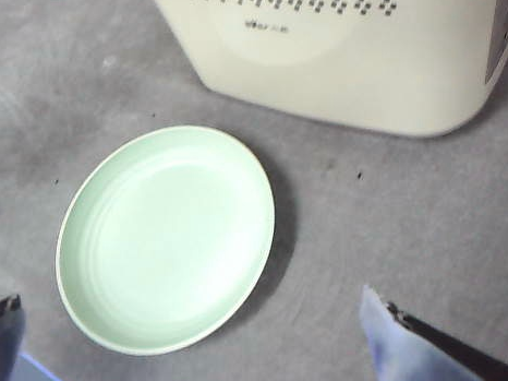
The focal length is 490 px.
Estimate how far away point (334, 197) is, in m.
0.384
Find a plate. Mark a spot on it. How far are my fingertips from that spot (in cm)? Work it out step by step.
Where the fingertips would meet: pixel (198, 308), depth ≈ 13.4 cm
Plate: pixel (166, 239), depth ≈ 42.4 cm
Ahead = object depth - fingertip depth = 42.4 - 13.4 = 29.0 cm
Right of the fingertips ≈ -2.8 cm
Down from the fingertips ≈ -0.3 cm
Total distance = sqrt(ahead^2 + right^2 + down^2) = sqrt(29.0^2 + (-2.8)^2 + (-0.3)^2) = 29.1 cm
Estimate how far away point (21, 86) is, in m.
0.598
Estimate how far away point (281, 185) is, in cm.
40.6
